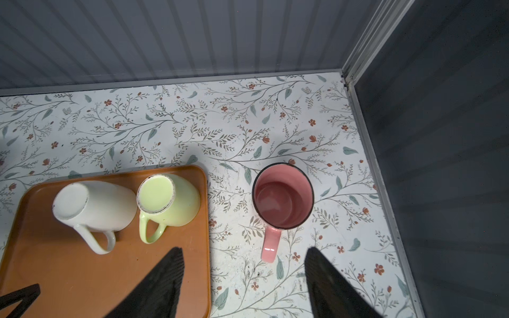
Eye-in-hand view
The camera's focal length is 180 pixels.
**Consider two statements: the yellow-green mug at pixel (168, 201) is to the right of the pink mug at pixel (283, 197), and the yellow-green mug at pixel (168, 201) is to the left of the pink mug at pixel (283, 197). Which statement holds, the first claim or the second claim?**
the second claim

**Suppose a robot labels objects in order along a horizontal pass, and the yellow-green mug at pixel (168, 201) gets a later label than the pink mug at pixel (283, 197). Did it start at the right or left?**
right

